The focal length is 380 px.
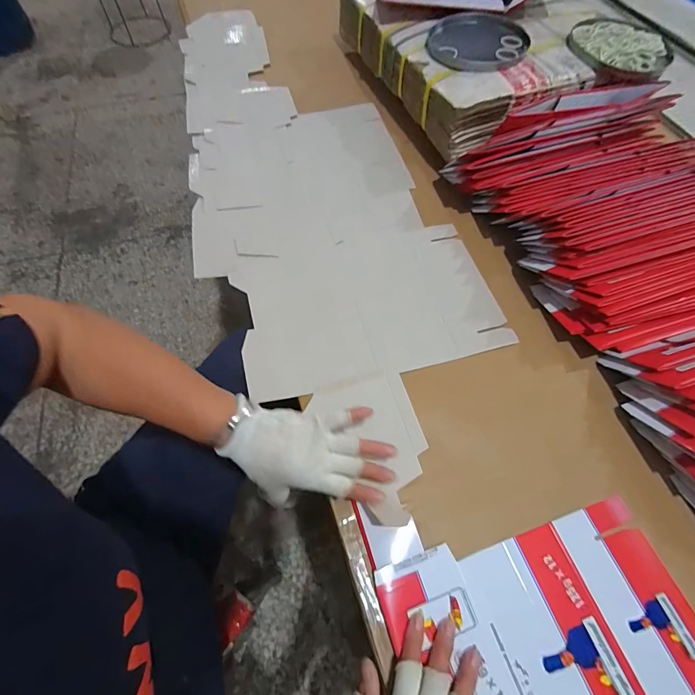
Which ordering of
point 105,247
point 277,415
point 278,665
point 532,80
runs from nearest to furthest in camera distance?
1. point 277,415
2. point 532,80
3. point 278,665
4. point 105,247

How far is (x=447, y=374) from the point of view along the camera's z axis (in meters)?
0.50

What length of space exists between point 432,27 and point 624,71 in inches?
12.93

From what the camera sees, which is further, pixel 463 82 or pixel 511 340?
pixel 463 82

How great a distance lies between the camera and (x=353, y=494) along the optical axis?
1.287 feet

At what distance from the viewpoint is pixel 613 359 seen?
0.49 meters

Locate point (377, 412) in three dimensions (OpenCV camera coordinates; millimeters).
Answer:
(37, 81, 470)

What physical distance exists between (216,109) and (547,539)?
0.91 m

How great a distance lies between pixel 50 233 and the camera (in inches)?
64.65

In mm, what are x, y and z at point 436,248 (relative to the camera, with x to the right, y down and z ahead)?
(142, -157, 603)

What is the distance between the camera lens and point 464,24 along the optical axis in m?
0.66

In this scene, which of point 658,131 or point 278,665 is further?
point 278,665

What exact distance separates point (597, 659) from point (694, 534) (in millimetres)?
176

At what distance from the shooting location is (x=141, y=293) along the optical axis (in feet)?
4.80

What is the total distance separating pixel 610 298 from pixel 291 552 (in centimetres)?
96.2

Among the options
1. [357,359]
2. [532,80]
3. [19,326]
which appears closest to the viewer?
[19,326]

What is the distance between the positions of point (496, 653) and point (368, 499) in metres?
0.18

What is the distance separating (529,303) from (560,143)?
0.27m

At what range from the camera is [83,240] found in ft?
5.18

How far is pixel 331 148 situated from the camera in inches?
28.01

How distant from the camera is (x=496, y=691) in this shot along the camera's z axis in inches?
13.74

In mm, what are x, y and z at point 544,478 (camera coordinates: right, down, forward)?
(227, 151, 440)

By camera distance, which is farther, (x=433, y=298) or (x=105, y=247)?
(x=105, y=247)
